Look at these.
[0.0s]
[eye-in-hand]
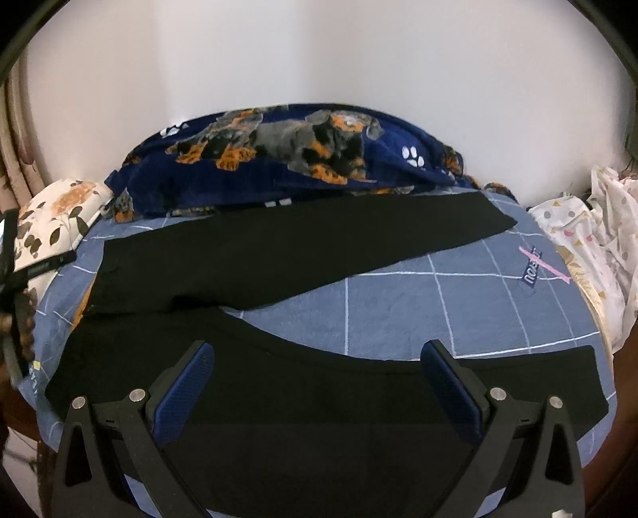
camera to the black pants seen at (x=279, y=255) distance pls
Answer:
13 inches.
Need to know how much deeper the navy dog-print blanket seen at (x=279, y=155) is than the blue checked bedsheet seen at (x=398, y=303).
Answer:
4 inches.
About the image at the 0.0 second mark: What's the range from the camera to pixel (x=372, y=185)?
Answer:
17 inches.
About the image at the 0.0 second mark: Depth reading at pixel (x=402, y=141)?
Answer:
17 inches.
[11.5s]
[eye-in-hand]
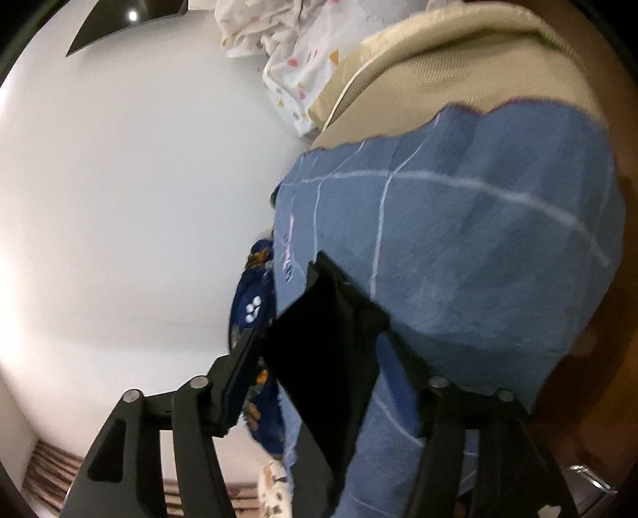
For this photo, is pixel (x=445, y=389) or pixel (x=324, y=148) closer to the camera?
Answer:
Pixel (x=445, y=389).
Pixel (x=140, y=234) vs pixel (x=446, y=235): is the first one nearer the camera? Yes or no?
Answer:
No.
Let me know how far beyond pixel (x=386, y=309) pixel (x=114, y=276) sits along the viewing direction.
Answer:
20 inches.
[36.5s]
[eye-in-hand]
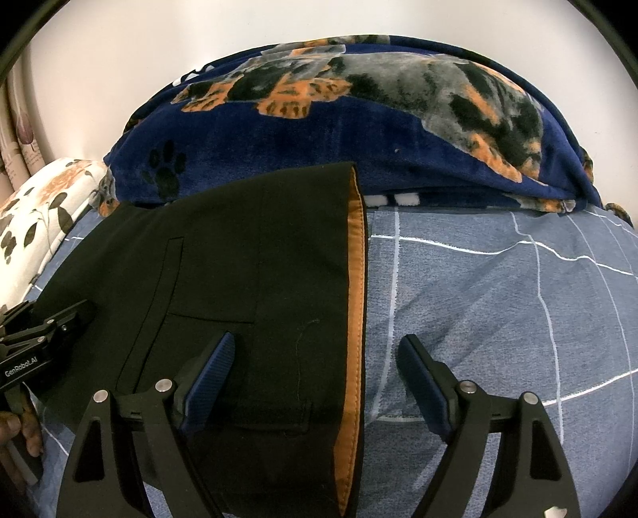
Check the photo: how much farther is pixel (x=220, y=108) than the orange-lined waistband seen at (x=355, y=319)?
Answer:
3 inches.
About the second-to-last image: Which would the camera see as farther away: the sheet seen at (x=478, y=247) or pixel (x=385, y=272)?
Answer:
Pixel (x=385, y=272).
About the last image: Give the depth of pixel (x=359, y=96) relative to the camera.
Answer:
6 inches.
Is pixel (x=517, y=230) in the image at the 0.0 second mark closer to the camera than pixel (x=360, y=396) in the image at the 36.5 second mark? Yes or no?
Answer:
No.
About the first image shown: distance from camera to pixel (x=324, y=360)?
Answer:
9 inches.
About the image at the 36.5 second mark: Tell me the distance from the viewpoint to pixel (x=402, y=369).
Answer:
4 inches.
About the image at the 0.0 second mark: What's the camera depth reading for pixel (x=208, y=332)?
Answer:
10 inches.
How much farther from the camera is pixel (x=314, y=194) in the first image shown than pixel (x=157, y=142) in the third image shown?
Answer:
8 inches.
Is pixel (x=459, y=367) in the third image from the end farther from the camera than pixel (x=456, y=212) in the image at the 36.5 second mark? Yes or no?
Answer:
No.
